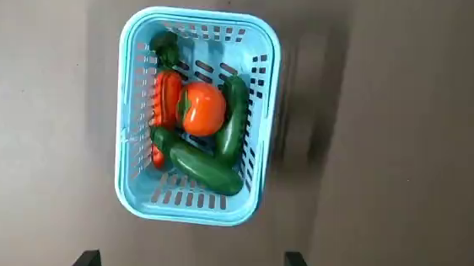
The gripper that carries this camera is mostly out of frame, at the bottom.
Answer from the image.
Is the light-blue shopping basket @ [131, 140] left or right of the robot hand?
left

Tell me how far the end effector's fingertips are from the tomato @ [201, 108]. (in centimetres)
33.9 cm

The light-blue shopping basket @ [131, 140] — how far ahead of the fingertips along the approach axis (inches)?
11.7 in

